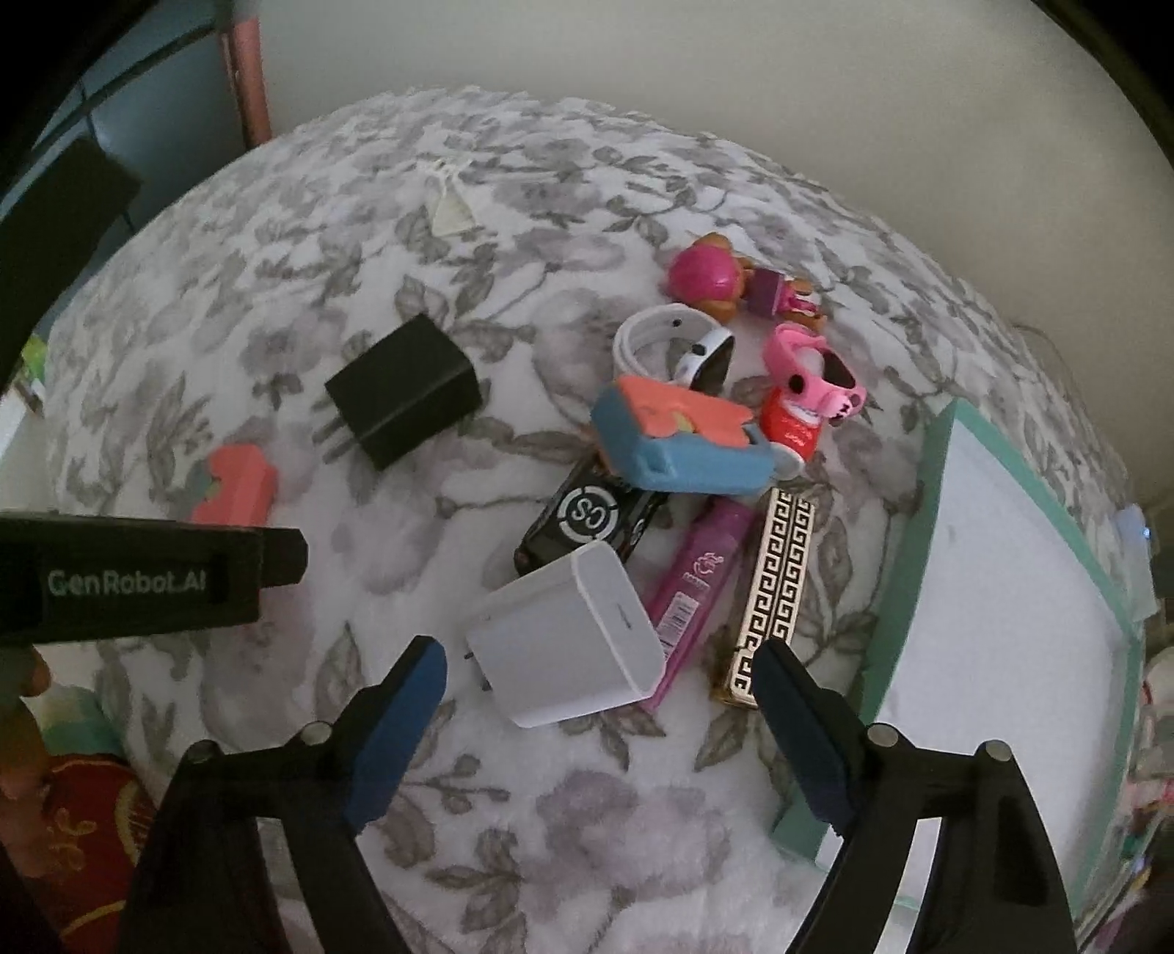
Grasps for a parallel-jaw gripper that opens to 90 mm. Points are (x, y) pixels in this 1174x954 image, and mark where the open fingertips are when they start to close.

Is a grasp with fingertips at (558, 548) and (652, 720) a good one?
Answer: Yes

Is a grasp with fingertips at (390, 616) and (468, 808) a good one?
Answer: No

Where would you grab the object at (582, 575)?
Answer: [[536, 558], [604, 740]]

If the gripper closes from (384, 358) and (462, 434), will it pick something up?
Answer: Yes

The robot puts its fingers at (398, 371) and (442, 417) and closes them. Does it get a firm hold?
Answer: No

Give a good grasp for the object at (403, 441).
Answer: [[331, 452], [476, 357]]

